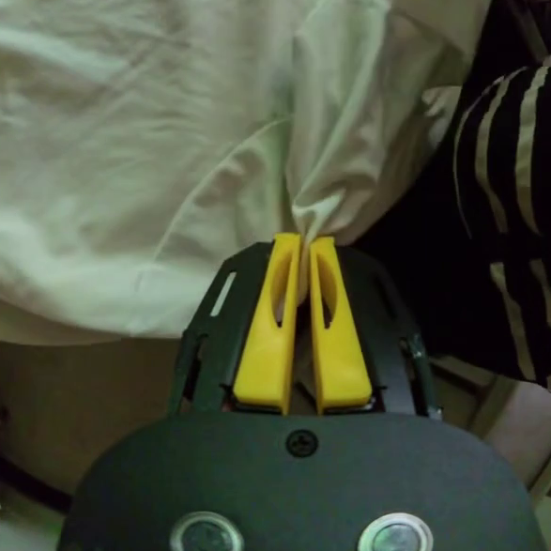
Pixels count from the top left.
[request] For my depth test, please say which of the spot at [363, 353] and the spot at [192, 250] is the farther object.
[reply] The spot at [192, 250]
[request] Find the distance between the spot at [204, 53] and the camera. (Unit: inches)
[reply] 5.3 in
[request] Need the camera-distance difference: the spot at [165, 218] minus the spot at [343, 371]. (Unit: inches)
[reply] 3.5 in
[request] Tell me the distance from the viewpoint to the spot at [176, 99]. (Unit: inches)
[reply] 5.5 in
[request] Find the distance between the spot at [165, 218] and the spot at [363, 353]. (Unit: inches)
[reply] 5.5 in
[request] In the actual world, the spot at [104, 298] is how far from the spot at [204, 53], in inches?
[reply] 6.6 in
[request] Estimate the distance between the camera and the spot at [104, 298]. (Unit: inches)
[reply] 5.6 in
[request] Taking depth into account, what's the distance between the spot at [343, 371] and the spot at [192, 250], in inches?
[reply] 5.1 in
